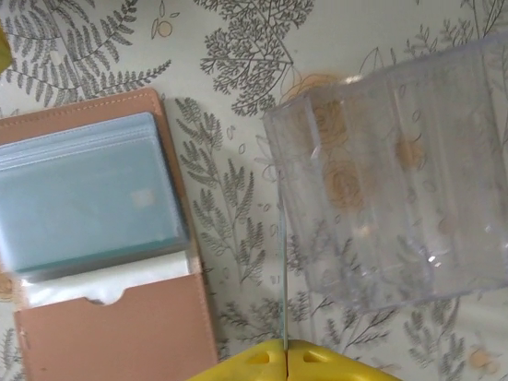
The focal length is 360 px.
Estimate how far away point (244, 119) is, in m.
0.19
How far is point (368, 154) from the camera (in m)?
0.20
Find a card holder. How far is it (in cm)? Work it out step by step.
Pixel: (91, 184)
Opposite edges: (64, 130), (96, 267)
Apparent size = √((96 - 64)² + (267 - 130)²) = 141 px
True size ≈ 7.2 cm
Distance from the camera = focal length × true size / apparent size = 360 × 7.2 / 141 = 18.4 cm
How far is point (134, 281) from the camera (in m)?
0.20
